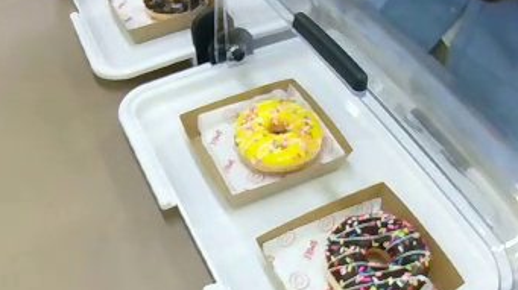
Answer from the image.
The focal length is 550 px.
If the image is cropped to the columns between its left edge and the yellow donut seen at column 277, row 132's center, is the sprinkled chocolate donut seen at column 379, row 258's center inside the crop? Answer: No
If the sprinkled chocolate donut seen at column 379, row 258 and the yellow donut seen at column 277, row 132 were swept rightward together in the camera's view, which of the yellow donut seen at column 277, row 132 or the sprinkled chocolate donut seen at column 379, row 258 would be at the back, liable to be bumped from behind? Answer: The yellow donut
